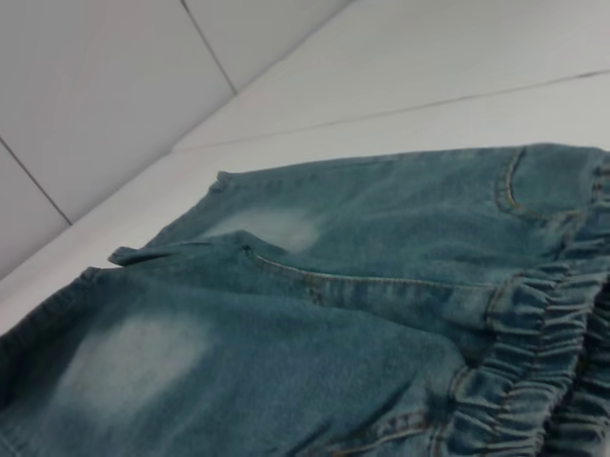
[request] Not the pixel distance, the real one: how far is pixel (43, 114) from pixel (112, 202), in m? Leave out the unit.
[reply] 0.159
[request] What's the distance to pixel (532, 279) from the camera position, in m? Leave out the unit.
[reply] 0.289
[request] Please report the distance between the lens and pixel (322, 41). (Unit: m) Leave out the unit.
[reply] 1.094
